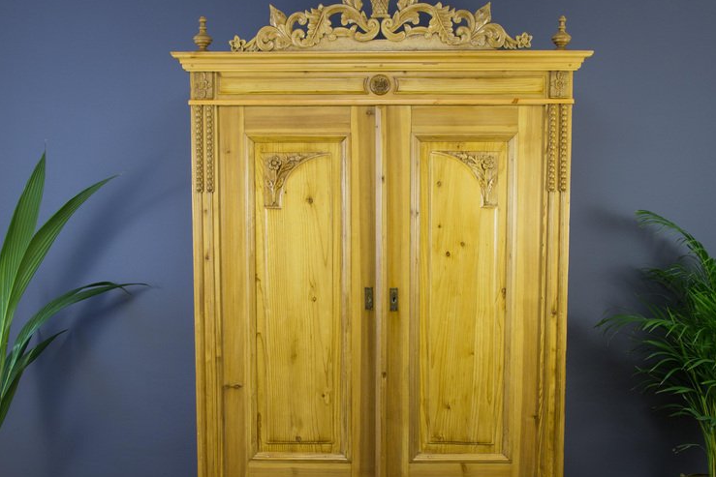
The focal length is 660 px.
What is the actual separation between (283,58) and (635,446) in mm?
2199

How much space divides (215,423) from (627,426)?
177 centimetres

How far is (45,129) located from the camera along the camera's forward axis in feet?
9.64

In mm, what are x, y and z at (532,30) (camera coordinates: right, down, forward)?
(742, -883, 2834)

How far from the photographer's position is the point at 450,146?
92.4 inches

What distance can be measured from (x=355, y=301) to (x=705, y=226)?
1614mm

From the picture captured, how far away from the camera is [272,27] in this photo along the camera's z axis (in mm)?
2362

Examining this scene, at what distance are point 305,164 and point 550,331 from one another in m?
1.06

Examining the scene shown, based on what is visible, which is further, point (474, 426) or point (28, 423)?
point (28, 423)

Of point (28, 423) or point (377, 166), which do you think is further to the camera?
point (28, 423)

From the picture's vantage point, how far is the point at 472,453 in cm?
238

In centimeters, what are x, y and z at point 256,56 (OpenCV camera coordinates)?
(-35, -63, 234)

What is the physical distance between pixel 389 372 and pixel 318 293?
38 cm

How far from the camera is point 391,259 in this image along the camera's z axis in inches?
92.7

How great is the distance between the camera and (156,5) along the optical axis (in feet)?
9.55

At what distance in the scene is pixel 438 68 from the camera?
234cm

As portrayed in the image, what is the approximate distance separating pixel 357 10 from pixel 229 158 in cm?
69

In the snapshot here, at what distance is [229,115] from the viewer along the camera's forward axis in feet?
7.77

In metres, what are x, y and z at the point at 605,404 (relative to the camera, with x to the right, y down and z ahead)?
(1.09, 0.73, 2.85)

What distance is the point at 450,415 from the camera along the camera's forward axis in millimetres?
2377

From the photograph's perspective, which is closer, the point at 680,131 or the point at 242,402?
the point at 242,402
